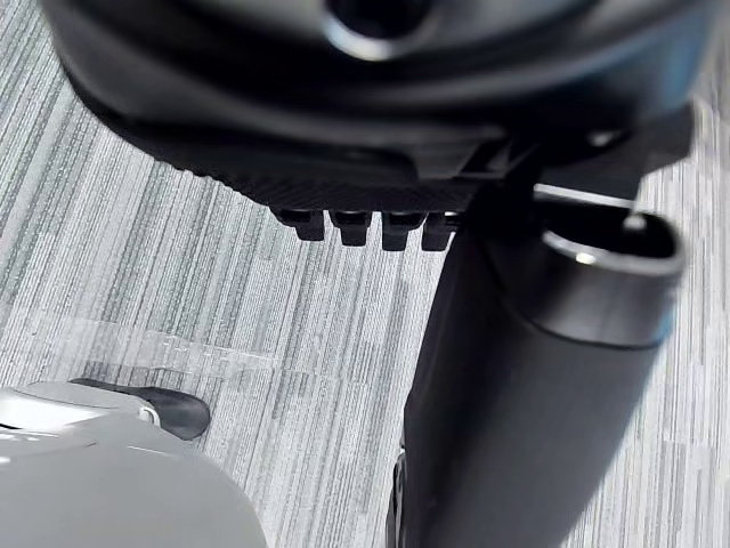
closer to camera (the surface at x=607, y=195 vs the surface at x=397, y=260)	the surface at x=607, y=195
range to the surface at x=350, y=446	591mm
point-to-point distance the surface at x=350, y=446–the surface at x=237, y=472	180mm
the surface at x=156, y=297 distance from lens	503mm
